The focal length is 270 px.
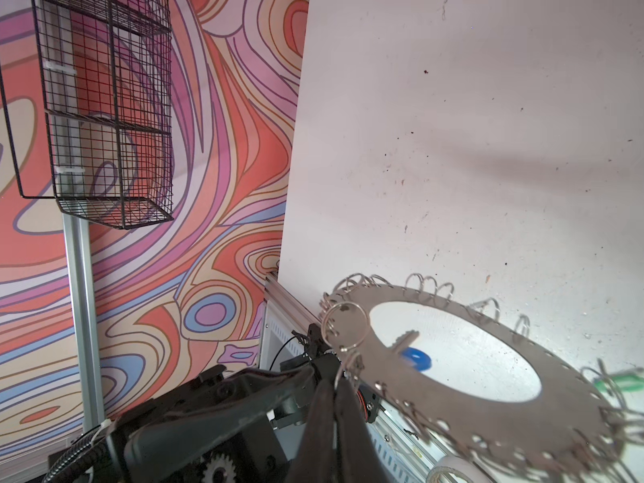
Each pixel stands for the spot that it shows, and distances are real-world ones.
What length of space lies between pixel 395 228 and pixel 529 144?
188 mm

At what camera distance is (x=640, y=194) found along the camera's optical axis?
0.217 meters

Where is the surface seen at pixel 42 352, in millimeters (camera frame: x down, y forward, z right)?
(181, 485, -484)

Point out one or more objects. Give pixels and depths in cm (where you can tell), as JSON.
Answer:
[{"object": "keyring", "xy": [482, 422]}, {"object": "green tag", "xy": [624, 381], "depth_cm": 23.1}]

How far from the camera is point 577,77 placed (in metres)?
0.242

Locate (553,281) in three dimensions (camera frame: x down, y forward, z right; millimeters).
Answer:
(38, 265, 234)

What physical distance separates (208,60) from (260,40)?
116mm

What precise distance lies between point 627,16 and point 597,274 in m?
0.205

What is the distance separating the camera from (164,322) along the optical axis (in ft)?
1.977

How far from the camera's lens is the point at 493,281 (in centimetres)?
30.8

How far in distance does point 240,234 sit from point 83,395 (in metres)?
0.407

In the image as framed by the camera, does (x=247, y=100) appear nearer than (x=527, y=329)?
No

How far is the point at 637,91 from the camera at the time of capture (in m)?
0.215

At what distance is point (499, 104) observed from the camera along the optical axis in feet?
0.956

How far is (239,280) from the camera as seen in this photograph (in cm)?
68.5

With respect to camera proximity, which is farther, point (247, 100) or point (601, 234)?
point (247, 100)

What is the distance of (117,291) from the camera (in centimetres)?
52.8

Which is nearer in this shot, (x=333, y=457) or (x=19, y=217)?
(x=333, y=457)
